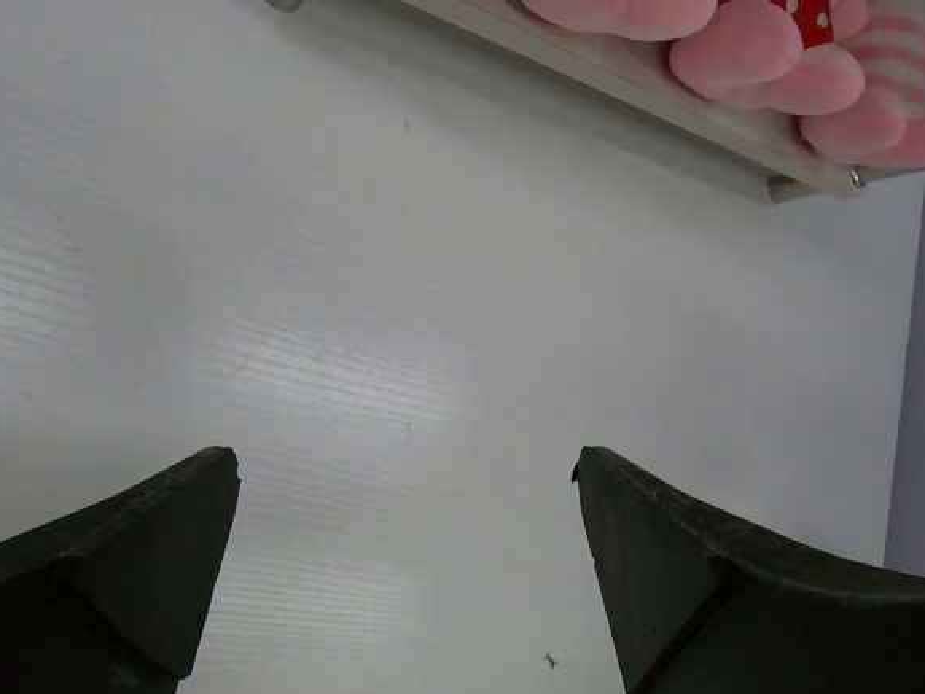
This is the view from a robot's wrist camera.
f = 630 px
Q: What distance separates the pink toy located at (771,54) from the camera?
A: 28.8 centimeters.
Q: Side offset from my fingertips to the pink toy located at (771,54)?
A: Right: 16.5 centimeters.
